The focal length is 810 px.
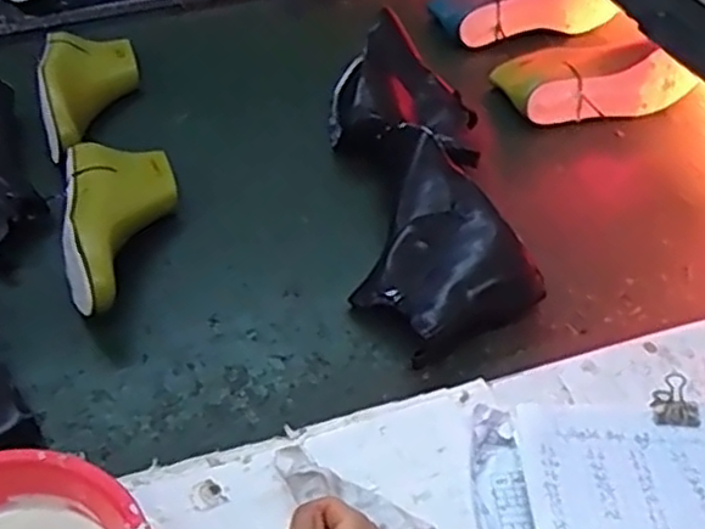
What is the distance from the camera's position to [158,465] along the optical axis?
614mm

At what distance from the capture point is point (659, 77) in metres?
0.97

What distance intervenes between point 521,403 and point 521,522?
97 mm

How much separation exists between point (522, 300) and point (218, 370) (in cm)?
28.2

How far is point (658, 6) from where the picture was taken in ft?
2.48

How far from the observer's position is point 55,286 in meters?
0.79

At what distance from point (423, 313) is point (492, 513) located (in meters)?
0.19

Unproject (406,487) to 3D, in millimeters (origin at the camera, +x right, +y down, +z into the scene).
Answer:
(39, 165, 602)

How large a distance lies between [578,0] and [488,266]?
525mm

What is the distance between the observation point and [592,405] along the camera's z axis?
64.8 centimetres

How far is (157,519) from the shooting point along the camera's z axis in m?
0.57

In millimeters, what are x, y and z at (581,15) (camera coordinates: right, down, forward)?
(307, -336, 1103)

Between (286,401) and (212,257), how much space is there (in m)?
0.19

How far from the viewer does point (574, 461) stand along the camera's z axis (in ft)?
1.98

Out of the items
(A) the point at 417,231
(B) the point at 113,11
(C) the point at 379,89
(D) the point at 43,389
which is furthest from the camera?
(B) the point at 113,11

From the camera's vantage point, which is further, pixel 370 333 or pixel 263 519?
pixel 370 333

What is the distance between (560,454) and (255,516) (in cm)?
22.9

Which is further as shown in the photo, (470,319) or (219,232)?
(219,232)

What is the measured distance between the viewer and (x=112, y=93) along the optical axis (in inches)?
39.09

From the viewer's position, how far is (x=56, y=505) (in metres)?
0.55

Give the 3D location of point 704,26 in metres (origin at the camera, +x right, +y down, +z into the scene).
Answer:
(0.303, -0.206, 0.713)

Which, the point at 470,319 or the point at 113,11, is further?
the point at 113,11

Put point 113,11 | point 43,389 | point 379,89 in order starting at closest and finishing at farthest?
point 43,389, point 379,89, point 113,11
